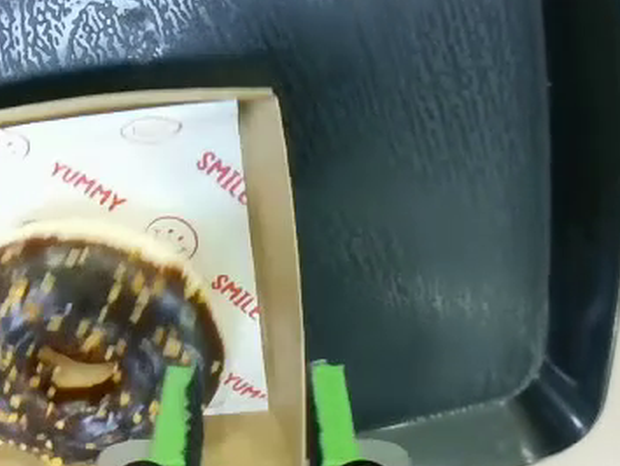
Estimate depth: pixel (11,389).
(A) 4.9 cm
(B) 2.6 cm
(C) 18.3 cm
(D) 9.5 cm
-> C
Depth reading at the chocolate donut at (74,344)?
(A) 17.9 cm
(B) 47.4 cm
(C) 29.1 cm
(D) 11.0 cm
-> A
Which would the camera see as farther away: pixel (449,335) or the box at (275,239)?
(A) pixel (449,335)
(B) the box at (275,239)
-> A
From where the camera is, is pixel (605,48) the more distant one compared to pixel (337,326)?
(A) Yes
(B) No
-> B
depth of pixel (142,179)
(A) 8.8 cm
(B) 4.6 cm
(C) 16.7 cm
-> C
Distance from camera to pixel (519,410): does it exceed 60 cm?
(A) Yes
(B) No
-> B
